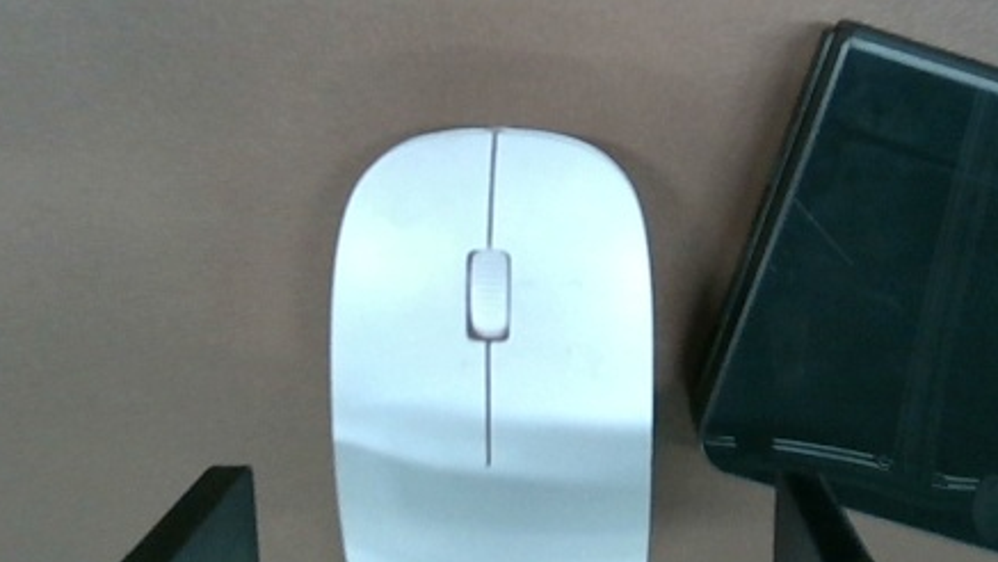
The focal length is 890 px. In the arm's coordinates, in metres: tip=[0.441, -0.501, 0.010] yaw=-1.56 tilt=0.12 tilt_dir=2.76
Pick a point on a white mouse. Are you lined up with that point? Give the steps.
White mouse: at (492, 400)
Spot straight below the gripper: (515, 525)
Gap right in the image ≈ -0.002 m
Gap up in the image ≈ 0.030 m
Image right, in the arm's axes = (cos(yaw), sin(yaw)) = (cos(-1.56), sin(-1.56)) = (0.011, -1.000)
Image up, in the arm's axes = (-sin(yaw), cos(yaw)) = (1.000, 0.011)
Move = gap right × image right + gap up × image up = -0.002 × (0.011, -1.000) + 0.030 × (1.000, 0.011) = (0.030, 0.002) m
Goal = tip + move = (0.441, -0.501) + (0.030, 0.002) = (0.471, -0.499) m
Distance to move = √(0.030² + 0.002²) = 0.030 m
Lined up (within 0.02 m)? 0.030 ≥ 0.02, so no
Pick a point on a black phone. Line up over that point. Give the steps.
Black phone: at (971, 282)
Spot straight below the gripper: (515, 525)
Gap right in the image ≈ 0.081 m
Gap up in the image ≈ 0.047 m
Image right, in the arm's axes = (cos(yaw), sin(yaw)) = (cos(-1.56), sin(-1.56)) = (0.011, -1.000)
Image up, in the arm's axes = (-sin(yaw), cos(yaw)) = (1.000, 0.011)
Move = gap right × image right + gap up × image up = 0.081 × (0.011, -1.000) + 0.047 × (1.000, 0.011) = (0.048, -0.080) m
Goal = tip + move = (0.441, -0.501) + (0.048, -0.080) = (0.489, -0.581) m
Distance to move = √(0.048² + (-0.080)²) = 0.093 m
Lined up before the move (within 0.02 m)? 0.093 ≥ 0.02, so no
